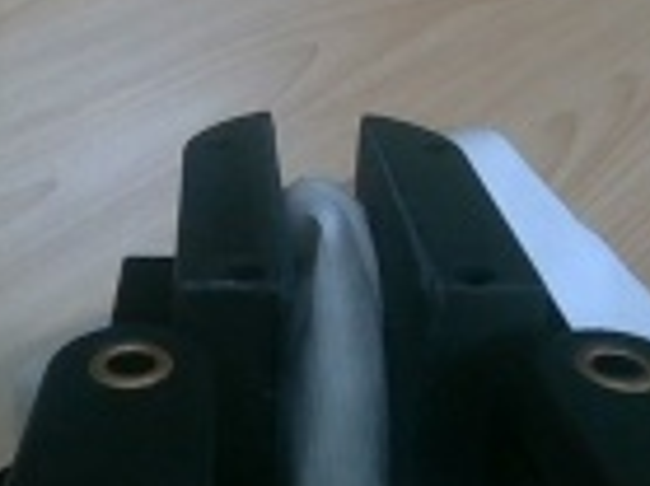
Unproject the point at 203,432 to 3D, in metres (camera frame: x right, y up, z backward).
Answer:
(-0.008, -0.012, -0.064)

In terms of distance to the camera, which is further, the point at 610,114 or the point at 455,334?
the point at 610,114

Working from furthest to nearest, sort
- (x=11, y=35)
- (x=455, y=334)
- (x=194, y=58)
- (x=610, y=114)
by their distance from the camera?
1. (x=610, y=114)
2. (x=194, y=58)
3. (x=11, y=35)
4. (x=455, y=334)

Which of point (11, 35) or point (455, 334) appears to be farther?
point (11, 35)

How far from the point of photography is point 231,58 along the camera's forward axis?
30.2 centimetres

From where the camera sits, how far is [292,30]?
316 mm

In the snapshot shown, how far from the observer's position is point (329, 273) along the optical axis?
0.091m

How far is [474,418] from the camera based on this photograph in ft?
0.260

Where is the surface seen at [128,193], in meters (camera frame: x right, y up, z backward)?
(-0.053, 0.013, -0.269)

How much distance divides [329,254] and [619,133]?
278mm

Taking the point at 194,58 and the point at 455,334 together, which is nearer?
the point at 455,334

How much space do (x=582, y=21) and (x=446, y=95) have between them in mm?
75

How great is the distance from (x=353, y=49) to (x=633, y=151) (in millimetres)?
101

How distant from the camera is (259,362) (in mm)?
79

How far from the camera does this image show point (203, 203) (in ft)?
0.297

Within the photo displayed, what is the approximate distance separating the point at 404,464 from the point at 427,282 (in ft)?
0.046

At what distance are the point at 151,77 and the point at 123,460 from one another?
0.780 ft

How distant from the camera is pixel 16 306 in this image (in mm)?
245

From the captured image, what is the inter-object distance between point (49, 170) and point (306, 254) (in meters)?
0.187

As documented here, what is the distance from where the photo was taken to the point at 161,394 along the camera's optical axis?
0.225 feet

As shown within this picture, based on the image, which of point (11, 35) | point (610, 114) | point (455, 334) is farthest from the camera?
point (610, 114)

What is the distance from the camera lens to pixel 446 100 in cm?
32.7

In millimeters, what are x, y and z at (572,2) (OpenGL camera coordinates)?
(89, 88, -371)
